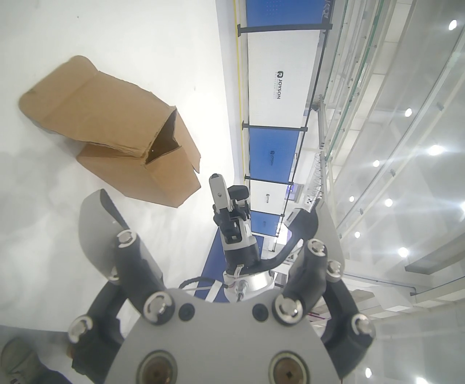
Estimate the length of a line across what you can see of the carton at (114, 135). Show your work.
Physical span ≈ 9.8 cm
Endpoints: (90, 170), (146, 90)
Span in pixels = √((146 - 90)² + (170 - 90)²) = 98 px
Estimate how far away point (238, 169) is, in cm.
380.4
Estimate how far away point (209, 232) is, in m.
0.600
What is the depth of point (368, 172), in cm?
532.8
